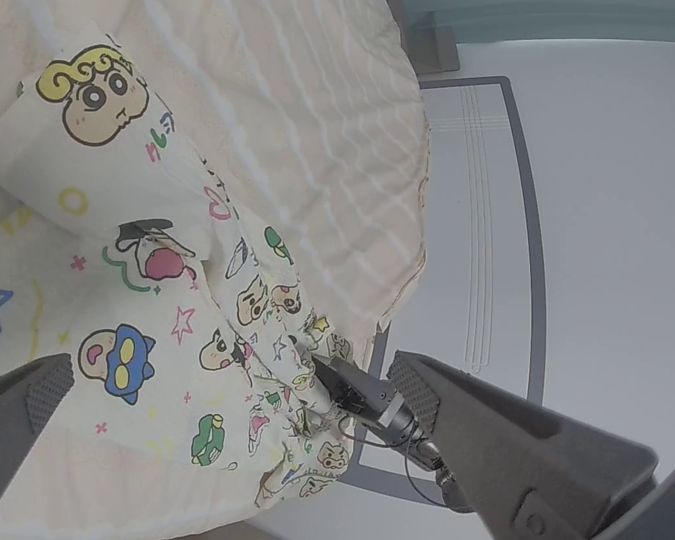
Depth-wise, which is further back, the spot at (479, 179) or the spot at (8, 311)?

spot at (479, 179)

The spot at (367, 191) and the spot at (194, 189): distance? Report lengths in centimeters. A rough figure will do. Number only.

50

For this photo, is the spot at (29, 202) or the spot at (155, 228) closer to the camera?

spot at (29, 202)

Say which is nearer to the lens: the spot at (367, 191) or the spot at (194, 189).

spot at (194, 189)

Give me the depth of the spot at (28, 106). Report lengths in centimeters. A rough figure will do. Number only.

8

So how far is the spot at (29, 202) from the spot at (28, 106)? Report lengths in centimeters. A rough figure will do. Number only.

4

